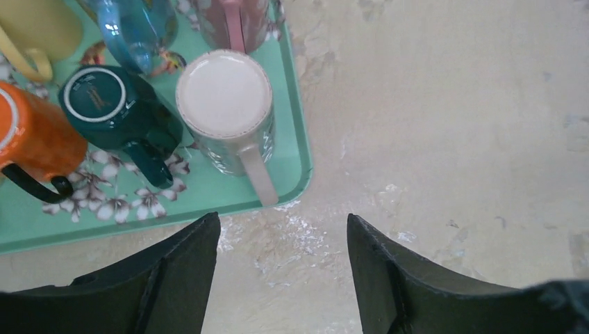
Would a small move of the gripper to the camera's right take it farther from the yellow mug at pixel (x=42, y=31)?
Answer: yes
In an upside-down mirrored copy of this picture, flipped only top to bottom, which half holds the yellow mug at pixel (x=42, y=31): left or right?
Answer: left
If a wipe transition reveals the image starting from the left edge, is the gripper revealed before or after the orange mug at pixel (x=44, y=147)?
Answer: after
